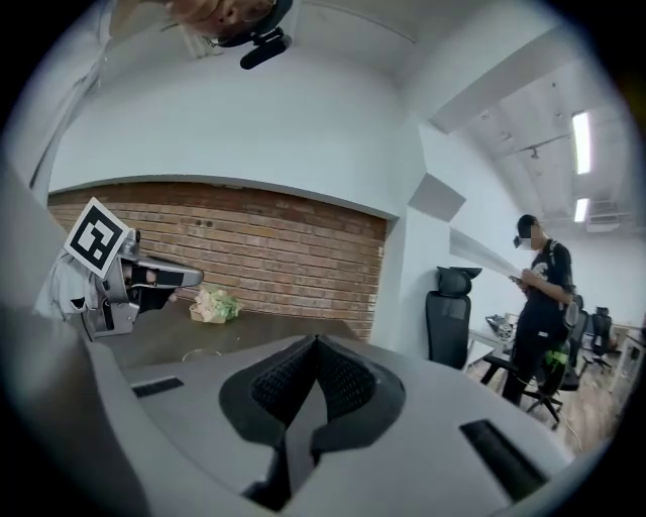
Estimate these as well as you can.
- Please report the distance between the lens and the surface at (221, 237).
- 74 centimeters from the camera.
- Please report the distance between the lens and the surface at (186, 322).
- 47 centimeters from the camera.
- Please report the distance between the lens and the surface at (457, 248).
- 108 centimeters from the camera.
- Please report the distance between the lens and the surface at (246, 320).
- 65 centimeters from the camera.
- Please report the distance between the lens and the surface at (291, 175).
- 68 centimeters from the camera.
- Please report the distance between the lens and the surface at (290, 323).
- 72 centimeters from the camera.
